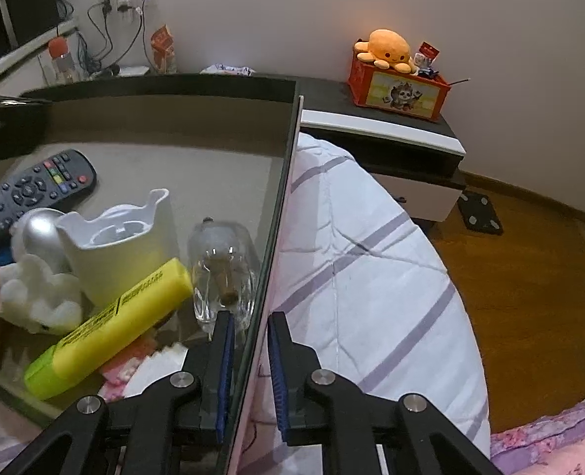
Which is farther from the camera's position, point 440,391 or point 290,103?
point 290,103

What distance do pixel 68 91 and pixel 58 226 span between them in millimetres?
196

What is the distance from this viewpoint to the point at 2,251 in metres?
0.13

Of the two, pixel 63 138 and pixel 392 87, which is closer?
pixel 63 138

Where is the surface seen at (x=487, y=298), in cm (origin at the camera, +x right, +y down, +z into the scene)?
(78.2, 22.8, 101.2)

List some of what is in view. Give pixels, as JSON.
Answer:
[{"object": "dark-rimmed pink box", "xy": [281, 186]}]

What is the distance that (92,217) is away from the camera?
0.17 meters

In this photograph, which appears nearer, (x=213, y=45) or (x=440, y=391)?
(x=440, y=391)

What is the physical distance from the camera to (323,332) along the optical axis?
14.9 centimetres

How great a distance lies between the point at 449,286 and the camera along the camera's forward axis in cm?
17.8

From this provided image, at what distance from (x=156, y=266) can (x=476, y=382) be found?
182 millimetres

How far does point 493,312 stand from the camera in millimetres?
976

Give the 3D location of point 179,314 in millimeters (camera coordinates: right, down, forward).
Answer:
(-48, 33, 120)

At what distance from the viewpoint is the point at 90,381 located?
109 millimetres

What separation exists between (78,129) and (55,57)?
86.8 centimetres

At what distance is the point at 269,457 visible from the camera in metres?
0.11

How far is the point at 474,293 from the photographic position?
1.02 metres

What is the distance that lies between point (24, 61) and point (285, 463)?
1196 millimetres
